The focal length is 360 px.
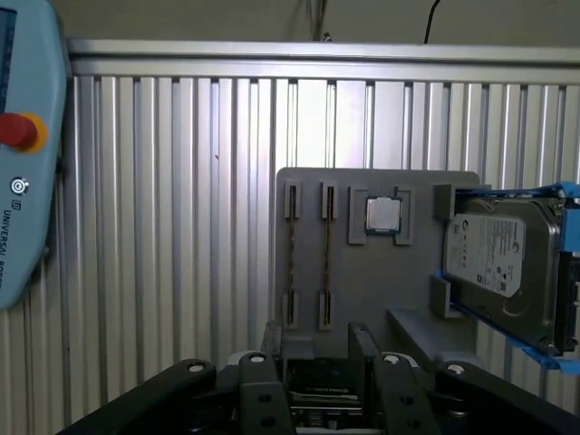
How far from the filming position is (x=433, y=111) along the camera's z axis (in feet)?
1.190

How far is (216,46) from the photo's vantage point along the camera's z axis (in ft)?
1.166

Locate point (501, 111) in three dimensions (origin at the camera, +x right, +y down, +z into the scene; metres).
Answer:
(0.216, -0.113, 0.363)

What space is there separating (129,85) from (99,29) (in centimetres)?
8.7

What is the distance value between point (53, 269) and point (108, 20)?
10.78 inches

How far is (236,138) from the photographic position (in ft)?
1.192

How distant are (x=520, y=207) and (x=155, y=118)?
0.333 meters

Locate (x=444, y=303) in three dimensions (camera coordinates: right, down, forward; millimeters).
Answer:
(145, 77, 337)

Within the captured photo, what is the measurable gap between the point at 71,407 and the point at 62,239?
0.182m

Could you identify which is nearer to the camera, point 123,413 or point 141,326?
point 123,413

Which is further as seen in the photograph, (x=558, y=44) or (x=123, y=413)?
(x=558, y=44)

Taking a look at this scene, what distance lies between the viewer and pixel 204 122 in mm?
362

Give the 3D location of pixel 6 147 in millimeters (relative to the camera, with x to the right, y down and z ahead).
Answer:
(-259, -67, 323)

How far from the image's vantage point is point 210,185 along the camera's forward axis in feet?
1.201

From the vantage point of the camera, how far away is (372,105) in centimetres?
36.3

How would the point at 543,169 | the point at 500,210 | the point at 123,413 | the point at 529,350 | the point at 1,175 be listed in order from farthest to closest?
1. the point at 543,169
2. the point at 1,175
3. the point at 500,210
4. the point at 529,350
5. the point at 123,413

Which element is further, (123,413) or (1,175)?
(1,175)

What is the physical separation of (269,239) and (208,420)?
270 mm

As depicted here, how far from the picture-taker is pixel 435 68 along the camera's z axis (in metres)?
0.360

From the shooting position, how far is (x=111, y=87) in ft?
1.178

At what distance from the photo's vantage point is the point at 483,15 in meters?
0.394

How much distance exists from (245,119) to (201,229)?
0.121 meters

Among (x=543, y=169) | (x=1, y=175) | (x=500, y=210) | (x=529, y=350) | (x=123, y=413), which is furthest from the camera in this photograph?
(x=543, y=169)
